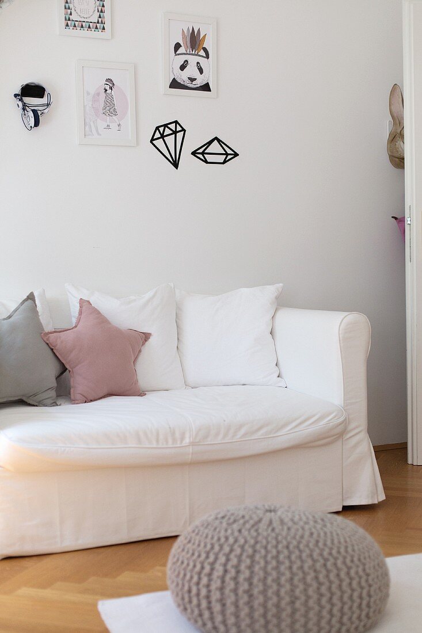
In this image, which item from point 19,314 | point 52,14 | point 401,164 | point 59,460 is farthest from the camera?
point 401,164

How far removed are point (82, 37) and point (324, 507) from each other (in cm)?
240

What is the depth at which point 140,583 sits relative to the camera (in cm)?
184

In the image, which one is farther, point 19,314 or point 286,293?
point 286,293

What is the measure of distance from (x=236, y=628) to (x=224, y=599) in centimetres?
6

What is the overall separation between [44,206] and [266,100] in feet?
4.26

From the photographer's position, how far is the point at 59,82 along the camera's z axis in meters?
2.96

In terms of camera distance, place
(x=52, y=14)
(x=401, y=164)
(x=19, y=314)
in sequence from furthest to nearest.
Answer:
(x=401, y=164), (x=52, y=14), (x=19, y=314)

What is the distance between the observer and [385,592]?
1.41m

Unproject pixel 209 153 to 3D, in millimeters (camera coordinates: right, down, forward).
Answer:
(-9, -841, 3227)

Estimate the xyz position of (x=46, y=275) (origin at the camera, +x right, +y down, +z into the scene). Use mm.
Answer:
(-783, -194, 2975)

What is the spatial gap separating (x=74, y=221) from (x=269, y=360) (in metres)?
1.15

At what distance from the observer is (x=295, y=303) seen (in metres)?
3.40

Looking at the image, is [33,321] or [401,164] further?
[401,164]

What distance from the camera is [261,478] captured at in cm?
232

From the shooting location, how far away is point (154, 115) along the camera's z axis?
312cm

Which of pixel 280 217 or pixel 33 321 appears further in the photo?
pixel 280 217

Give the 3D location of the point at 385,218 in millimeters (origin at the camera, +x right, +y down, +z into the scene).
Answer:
(992, -555, 3547)

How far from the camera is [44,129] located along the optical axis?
9.68ft

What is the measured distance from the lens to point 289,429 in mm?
2305

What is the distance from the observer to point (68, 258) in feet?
9.87

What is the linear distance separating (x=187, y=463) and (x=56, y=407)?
558 mm

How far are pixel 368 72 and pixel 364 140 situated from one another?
0.37m
